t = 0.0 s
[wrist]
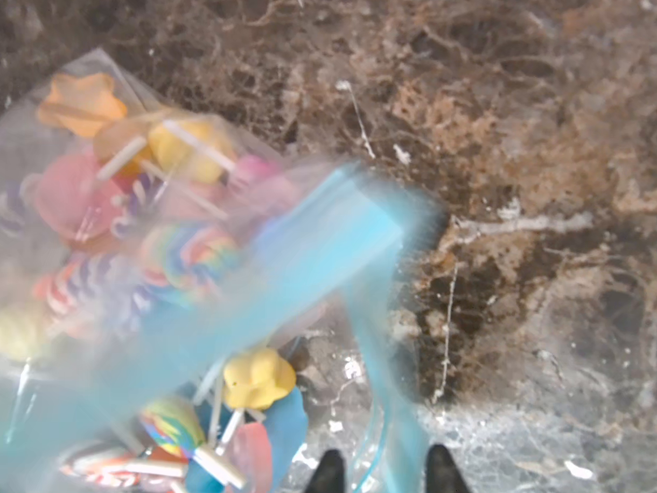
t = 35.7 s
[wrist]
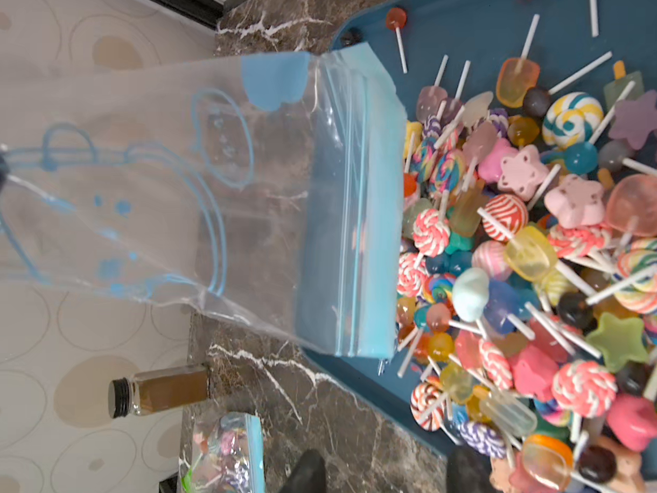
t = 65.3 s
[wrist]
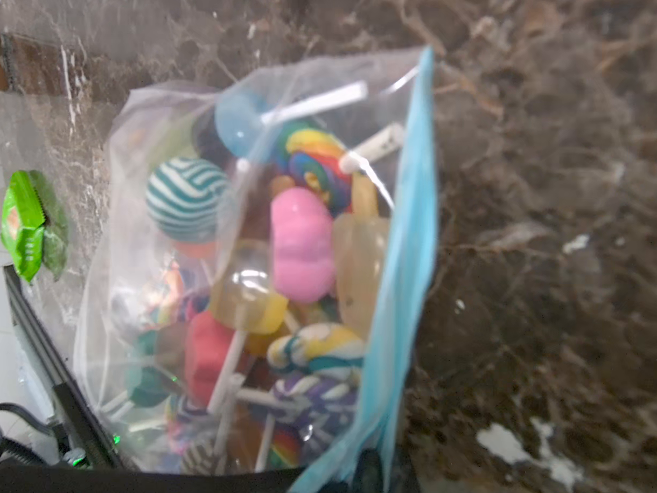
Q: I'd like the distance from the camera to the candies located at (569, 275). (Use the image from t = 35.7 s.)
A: It's 14.2 cm away.
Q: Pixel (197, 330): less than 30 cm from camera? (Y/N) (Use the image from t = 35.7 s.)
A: N
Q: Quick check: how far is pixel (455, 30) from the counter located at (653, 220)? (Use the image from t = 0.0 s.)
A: Around 7.8 cm.
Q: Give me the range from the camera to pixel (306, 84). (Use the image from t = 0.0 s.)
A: 12.0 cm, roughly.
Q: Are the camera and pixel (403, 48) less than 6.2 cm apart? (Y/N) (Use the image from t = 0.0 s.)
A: N
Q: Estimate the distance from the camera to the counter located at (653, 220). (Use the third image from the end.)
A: About 9.3 cm.
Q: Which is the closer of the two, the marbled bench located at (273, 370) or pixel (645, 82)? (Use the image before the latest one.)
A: Pixel (645, 82) is closer.
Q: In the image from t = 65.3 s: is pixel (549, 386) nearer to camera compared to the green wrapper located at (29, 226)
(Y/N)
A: Y
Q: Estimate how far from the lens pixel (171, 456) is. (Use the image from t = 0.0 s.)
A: Pixel (171, 456) sits about 12.4 cm away.
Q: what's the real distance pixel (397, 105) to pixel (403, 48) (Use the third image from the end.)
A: Roughly 1.5 cm in a straight line.
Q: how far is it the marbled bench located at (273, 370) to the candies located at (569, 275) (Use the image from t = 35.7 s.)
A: Close to 32.0 cm.
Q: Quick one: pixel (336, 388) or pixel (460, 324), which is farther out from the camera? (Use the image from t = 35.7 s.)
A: Pixel (336, 388), by depth.
